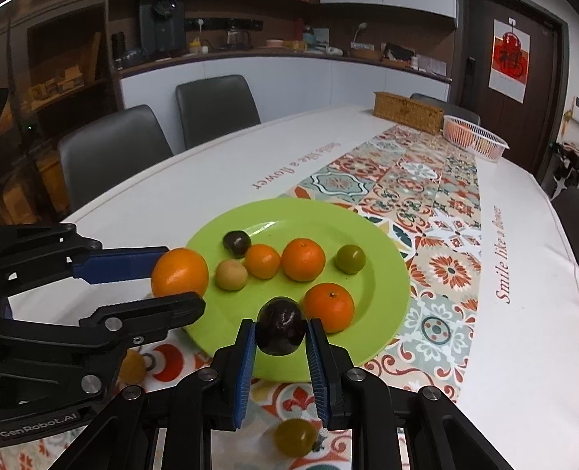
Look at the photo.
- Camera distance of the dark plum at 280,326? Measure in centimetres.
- It's 10.8 centimetres away.
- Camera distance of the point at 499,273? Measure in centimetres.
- It's 24.8 centimetres away.
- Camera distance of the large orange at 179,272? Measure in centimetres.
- It's 11.7 centimetres away.
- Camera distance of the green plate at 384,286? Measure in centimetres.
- It's 21.5 centimetres away.
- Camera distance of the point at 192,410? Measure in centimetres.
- It's 5.6 centimetres away.
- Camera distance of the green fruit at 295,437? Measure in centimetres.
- It's 11.5 centimetres away.
